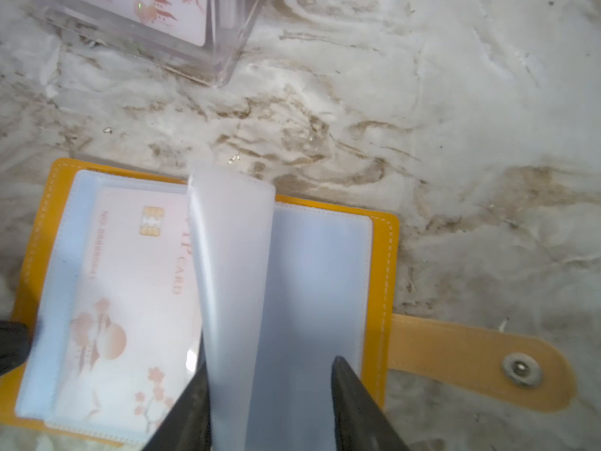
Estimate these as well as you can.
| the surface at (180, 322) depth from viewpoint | 4 inches |
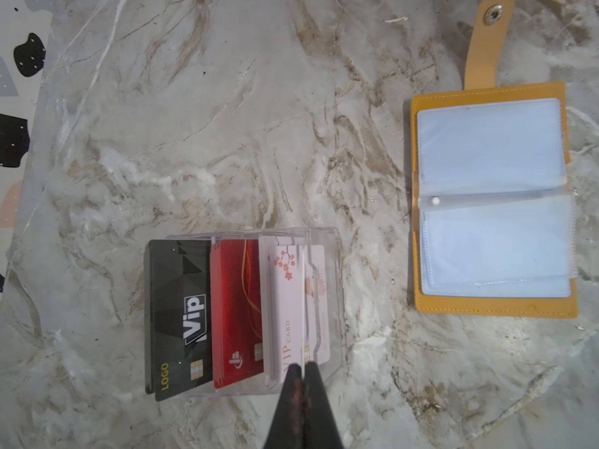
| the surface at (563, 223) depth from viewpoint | 7 inches |
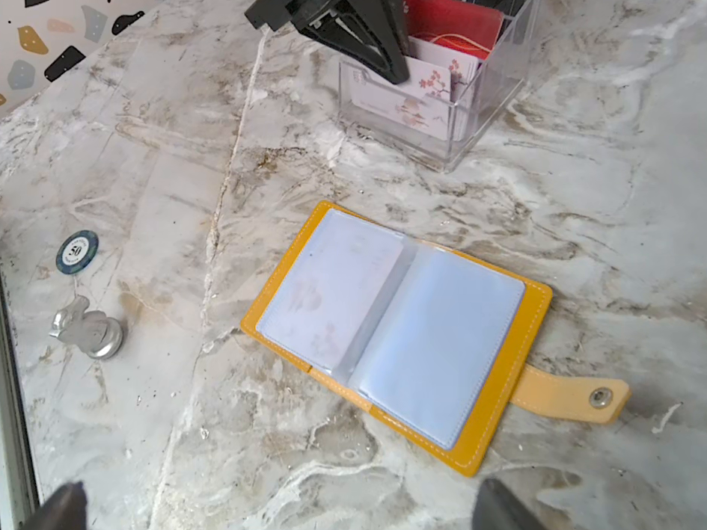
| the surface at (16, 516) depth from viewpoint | 12 inches |
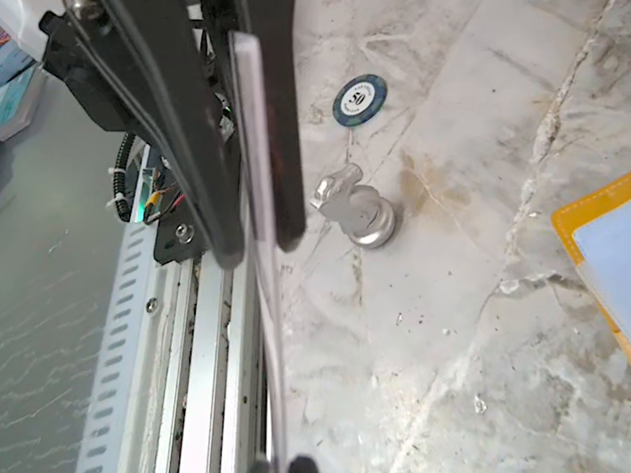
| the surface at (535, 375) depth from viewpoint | 10 inches |
